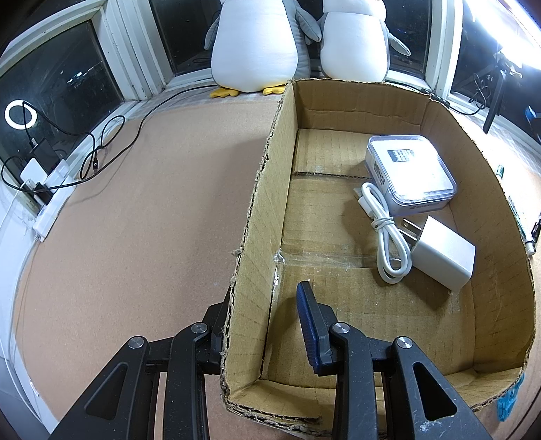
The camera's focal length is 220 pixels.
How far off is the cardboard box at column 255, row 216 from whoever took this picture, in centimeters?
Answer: approximately 10.2 cm
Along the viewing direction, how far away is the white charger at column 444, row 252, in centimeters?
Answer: approximately 10.1 cm
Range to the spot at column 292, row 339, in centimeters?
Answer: approximately 11.3 cm
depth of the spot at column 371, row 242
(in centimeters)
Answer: approximately 14.3 cm
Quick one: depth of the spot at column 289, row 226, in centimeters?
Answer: approximately 16.0 cm
